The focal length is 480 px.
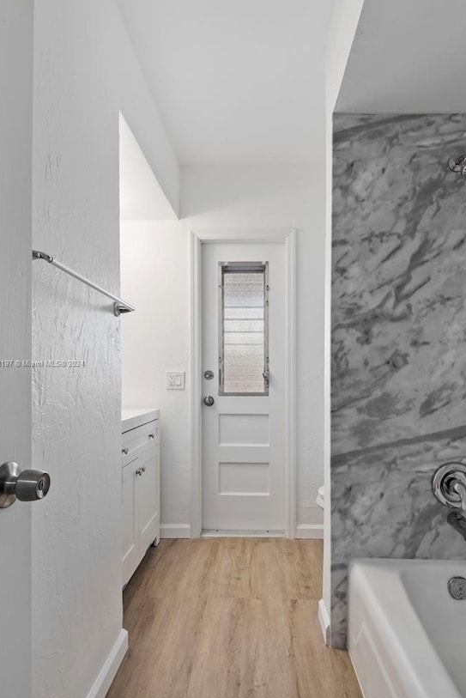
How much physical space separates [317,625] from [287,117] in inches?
97.4

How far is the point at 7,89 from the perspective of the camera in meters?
0.69

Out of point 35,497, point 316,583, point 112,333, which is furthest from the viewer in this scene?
point 316,583

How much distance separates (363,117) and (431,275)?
2.13ft

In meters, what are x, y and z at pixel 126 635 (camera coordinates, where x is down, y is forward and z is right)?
(1.11, 1.84, -0.41)

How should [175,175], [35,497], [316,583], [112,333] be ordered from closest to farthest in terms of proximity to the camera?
[35,497] < [112,333] < [316,583] < [175,175]

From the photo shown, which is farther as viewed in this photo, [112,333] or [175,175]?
[175,175]

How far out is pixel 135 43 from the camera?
203 centimetres

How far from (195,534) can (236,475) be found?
1.51ft

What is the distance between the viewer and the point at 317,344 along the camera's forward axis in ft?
10.3

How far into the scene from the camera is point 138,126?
214 cm

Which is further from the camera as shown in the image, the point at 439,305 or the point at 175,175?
the point at 175,175

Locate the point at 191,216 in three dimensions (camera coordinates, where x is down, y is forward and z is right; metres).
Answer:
(-0.87, 3.21, -0.27)

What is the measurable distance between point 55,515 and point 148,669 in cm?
90

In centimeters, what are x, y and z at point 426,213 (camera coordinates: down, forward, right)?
(-51, 181, 73)

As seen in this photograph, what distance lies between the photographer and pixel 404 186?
1826mm

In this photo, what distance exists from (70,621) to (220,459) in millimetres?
1930

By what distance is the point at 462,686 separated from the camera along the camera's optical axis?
1442 millimetres

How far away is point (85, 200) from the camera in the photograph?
1484mm

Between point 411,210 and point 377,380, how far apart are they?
66 centimetres

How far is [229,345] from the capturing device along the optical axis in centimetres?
325

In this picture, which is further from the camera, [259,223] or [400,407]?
[259,223]

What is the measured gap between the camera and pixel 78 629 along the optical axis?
1.38 m
